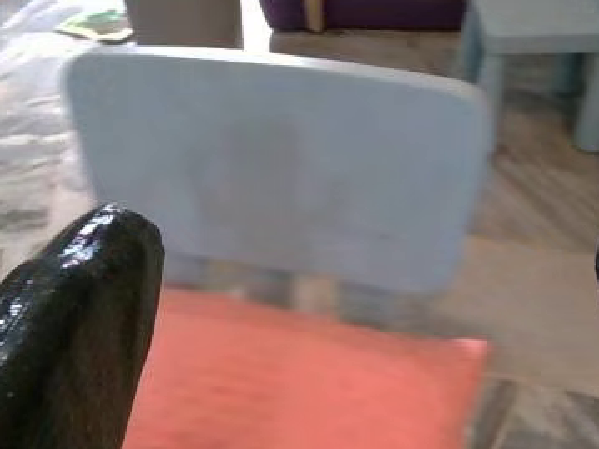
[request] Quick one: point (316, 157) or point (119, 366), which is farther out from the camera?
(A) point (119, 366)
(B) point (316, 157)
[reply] (B) point (316, 157)
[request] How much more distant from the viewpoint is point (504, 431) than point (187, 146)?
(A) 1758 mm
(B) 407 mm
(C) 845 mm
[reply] (B) 407 mm
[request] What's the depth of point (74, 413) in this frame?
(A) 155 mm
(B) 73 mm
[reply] (B) 73 mm
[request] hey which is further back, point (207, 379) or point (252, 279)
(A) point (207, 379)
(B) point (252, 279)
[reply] (B) point (252, 279)
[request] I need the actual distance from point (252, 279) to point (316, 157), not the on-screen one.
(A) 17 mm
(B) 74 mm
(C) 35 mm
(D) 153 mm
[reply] (D) 153 mm
